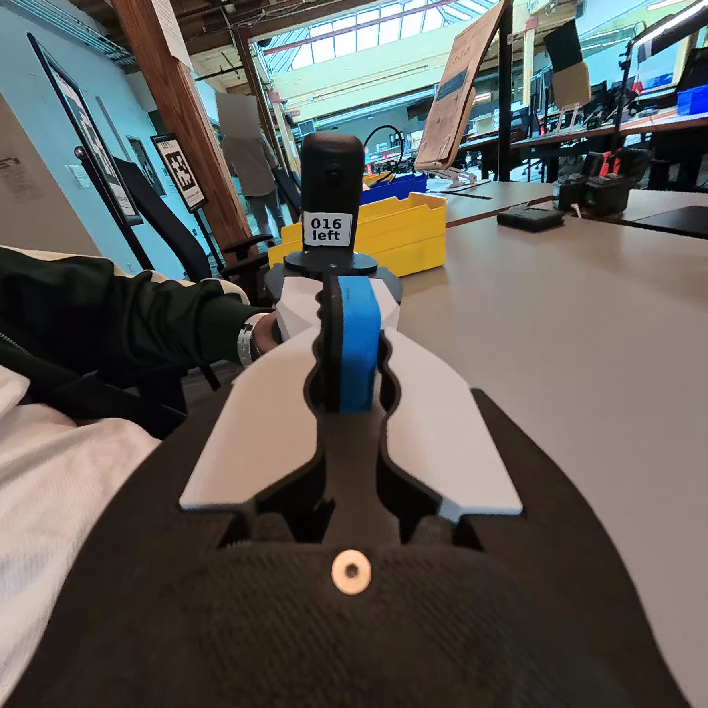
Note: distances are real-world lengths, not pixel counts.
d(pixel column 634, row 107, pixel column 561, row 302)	2.82 m
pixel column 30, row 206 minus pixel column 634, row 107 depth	1.00 m
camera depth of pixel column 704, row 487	0.17 m
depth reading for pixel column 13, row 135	2.86 m
